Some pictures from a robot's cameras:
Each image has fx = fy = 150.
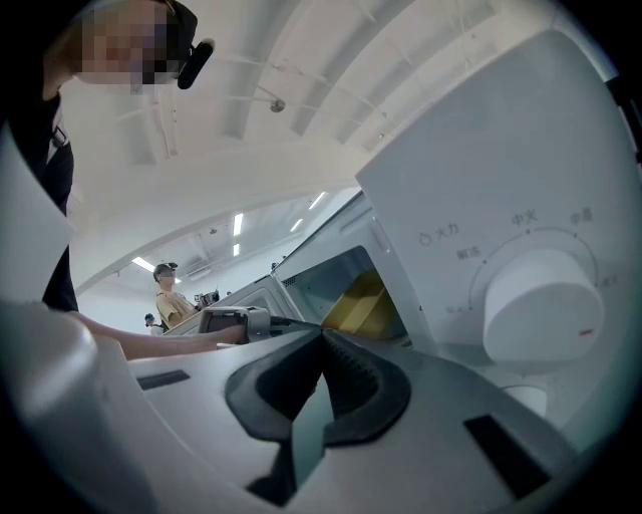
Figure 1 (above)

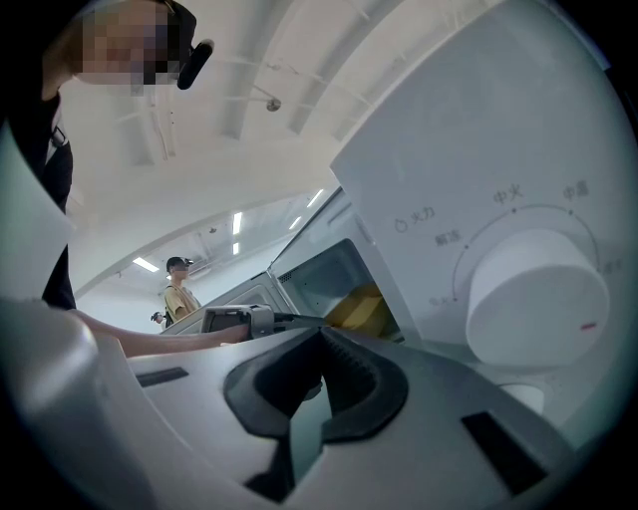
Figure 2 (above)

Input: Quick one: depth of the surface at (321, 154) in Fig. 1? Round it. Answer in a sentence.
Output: In camera coordinates, the surface at (321, 154) in Fig. 1 has a depth of 3.2 metres.
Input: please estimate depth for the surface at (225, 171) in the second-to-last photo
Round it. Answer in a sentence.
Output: From the lens, the surface at (225, 171) in the second-to-last photo is about 2.0 metres away.
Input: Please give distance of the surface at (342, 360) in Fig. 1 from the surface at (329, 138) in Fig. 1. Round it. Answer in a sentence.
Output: A string stretched from the surface at (342, 360) in Fig. 1 to the surface at (329, 138) in Fig. 1 would measure 4.6 metres.
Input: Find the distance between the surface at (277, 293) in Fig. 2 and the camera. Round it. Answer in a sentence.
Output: In camera coordinates, the surface at (277, 293) in Fig. 2 has a depth of 0.4 metres.
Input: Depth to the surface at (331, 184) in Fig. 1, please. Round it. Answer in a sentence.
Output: The image puts the surface at (331, 184) in Fig. 1 at a depth of 3.1 metres.
